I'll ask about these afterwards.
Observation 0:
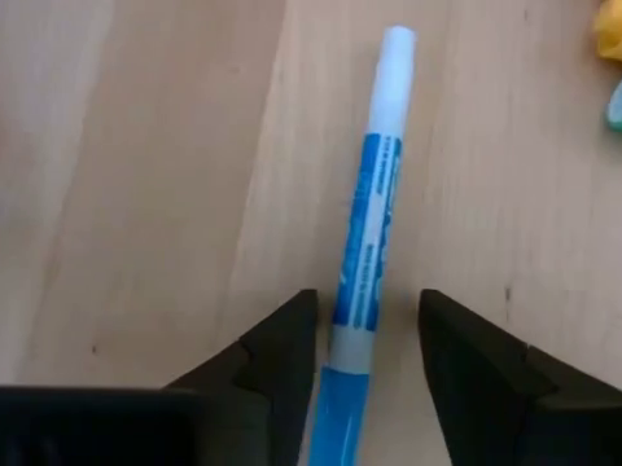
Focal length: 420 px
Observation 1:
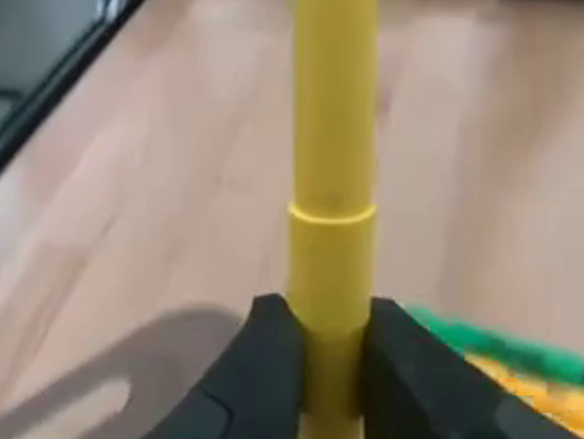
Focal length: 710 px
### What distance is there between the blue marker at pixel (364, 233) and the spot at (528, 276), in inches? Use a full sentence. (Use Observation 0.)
The estimated distance from the spot at (528, 276) to the blue marker at pixel (364, 233) is 1.9 inches.

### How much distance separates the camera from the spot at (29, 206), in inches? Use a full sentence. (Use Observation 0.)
The spot at (29, 206) lies at roughly 4.4 inches from the camera.

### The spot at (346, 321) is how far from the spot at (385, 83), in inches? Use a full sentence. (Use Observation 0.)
Measured in 3D, the distance from the spot at (385, 83) to the spot at (346, 321) is 2.4 inches.

